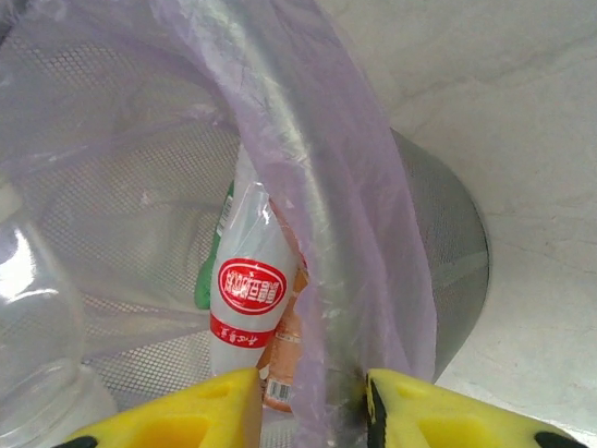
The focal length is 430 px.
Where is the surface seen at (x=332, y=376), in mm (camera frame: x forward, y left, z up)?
(95, -8, -34)

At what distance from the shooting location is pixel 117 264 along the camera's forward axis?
0.996 ft

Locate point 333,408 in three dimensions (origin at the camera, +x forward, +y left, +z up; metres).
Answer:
(0.096, -0.008, -0.042)

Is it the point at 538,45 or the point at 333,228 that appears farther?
the point at 538,45

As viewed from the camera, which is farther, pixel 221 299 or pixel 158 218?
pixel 158 218

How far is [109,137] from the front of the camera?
0.863 ft

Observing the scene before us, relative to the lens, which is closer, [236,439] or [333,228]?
[236,439]

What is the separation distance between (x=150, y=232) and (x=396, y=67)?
0.816ft

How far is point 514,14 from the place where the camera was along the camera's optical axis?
1.055ft

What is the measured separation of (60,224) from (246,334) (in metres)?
0.137

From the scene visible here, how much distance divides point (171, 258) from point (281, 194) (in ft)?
0.834

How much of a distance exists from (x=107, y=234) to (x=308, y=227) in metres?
0.241

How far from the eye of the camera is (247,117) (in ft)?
0.313

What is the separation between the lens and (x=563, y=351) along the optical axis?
0.303 metres

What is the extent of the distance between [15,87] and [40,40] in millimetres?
31

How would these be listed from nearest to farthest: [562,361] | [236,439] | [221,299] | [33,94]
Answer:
1. [236,439]
2. [33,94]
3. [221,299]
4. [562,361]

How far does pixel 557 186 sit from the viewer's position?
0.306m

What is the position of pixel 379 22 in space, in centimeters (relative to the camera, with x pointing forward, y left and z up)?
(38.3, -7.3, 18.1)

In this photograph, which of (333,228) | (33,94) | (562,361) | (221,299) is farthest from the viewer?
(562,361)

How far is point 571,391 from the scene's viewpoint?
300mm

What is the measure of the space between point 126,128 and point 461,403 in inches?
9.91

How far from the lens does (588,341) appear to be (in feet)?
0.967

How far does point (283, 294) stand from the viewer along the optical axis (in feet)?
0.894
